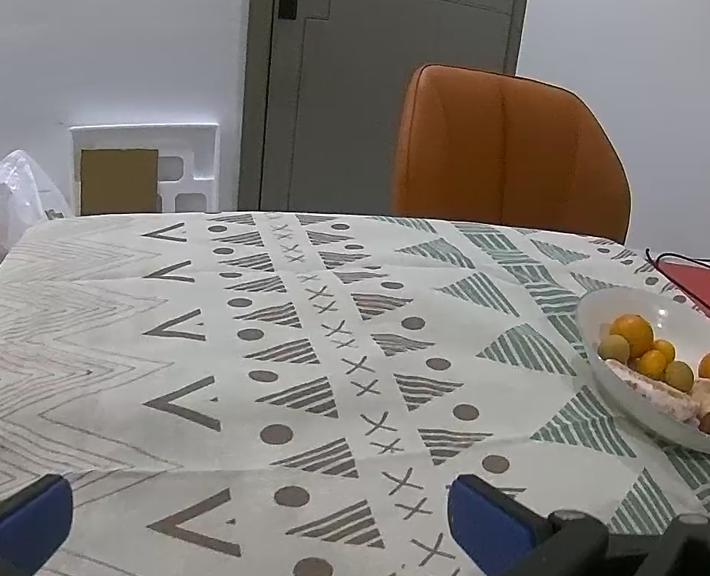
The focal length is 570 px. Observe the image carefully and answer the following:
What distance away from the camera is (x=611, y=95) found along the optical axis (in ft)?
4.46

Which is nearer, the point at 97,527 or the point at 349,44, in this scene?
the point at 97,527

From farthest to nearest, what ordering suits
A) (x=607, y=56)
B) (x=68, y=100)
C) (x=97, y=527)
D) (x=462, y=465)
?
(x=68, y=100) → (x=607, y=56) → (x=462, y=465) → (x=97, y=527)

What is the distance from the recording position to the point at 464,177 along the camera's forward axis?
34.47 inches

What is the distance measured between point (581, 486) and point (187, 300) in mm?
308

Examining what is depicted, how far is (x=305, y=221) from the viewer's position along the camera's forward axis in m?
0.59

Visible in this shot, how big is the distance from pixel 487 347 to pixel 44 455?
313mm

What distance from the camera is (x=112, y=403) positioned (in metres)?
0.30

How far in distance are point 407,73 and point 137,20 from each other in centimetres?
84.4

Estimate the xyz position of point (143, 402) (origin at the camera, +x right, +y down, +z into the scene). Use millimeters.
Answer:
(-122, 66, 311)

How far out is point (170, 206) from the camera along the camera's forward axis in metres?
1.72

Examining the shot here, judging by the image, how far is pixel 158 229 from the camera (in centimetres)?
53.0

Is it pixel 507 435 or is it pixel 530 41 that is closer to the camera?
pixel 507 435

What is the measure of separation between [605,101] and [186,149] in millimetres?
1229

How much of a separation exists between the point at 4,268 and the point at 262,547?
0.35m

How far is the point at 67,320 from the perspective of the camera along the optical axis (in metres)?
0.38

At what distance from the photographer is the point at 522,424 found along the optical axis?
0.35m

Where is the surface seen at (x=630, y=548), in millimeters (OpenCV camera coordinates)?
(50, 43, 85)

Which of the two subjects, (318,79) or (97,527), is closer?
(97,527)

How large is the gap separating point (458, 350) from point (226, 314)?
17.2 centimetres

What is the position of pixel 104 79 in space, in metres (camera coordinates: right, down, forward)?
(-0.723, -0.647, 1.517)

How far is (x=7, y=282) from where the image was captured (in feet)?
1.35

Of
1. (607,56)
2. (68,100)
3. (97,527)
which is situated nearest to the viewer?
(97,527)
